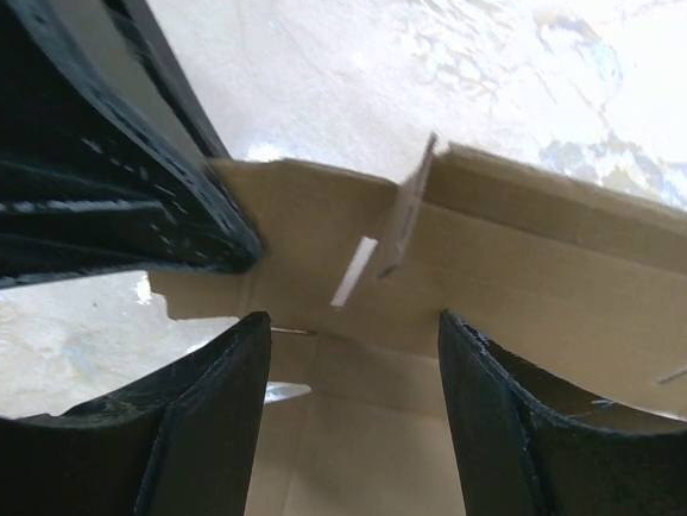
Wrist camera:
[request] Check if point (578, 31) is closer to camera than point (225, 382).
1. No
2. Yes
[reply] 1
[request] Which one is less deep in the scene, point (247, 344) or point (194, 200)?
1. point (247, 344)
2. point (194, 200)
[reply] 2
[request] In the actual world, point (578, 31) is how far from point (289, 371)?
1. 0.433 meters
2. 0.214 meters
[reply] 2
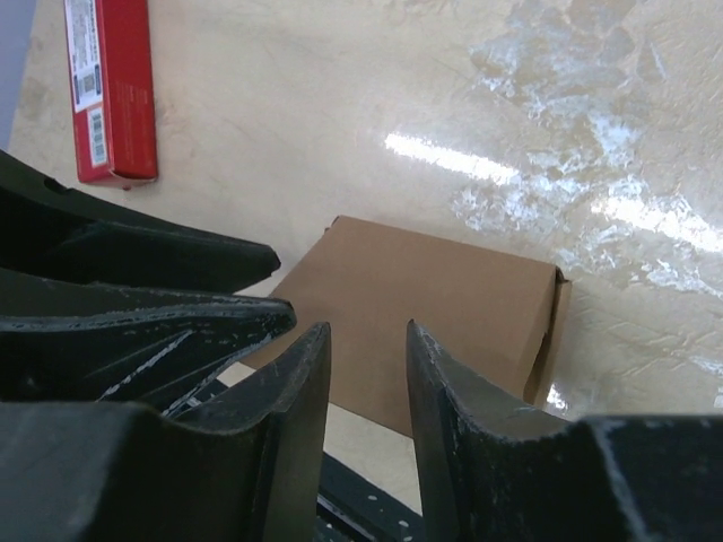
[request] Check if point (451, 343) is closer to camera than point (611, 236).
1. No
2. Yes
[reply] 2
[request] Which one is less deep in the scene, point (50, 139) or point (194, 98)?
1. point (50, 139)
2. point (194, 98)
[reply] 2
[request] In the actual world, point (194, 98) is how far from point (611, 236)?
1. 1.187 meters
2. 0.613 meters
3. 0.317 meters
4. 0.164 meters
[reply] 3
